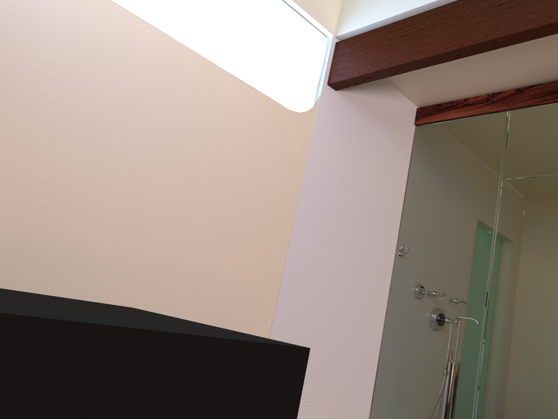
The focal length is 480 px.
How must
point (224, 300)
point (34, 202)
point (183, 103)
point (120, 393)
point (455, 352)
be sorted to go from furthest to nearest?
point (455, 352), point (224, 300), point (183, 103), point (34, 202), point (120, 393)

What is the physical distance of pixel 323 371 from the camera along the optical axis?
2.87m

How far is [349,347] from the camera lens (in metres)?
3.04

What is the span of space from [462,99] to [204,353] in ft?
10.2

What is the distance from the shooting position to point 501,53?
9.32ft

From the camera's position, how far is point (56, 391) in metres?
0.69

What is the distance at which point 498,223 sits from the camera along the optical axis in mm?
2961

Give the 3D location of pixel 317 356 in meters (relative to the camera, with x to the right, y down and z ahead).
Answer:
(0.23, 0.75, 2.83)

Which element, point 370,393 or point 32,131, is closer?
point 32,131

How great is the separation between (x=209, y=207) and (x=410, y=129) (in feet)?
6.41

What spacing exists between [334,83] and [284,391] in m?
2.23

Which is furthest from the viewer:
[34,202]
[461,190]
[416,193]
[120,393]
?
[416,193]

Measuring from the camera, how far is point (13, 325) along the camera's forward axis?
650 mm

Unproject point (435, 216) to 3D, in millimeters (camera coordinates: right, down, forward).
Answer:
(1061, -85, 3270)

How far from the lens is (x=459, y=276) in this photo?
3.03 m

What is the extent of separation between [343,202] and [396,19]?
1081 millimetres

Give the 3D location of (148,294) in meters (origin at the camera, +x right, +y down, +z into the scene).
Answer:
(-0.55, 0.28, 2.04)

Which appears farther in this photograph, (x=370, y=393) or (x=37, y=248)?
(x=370, y=393)

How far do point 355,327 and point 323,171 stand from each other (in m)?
1.02

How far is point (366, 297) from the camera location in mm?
3160

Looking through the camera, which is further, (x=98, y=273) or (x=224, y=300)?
(x=224, y=300)

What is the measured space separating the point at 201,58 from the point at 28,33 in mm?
759

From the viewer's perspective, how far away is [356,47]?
111 inches
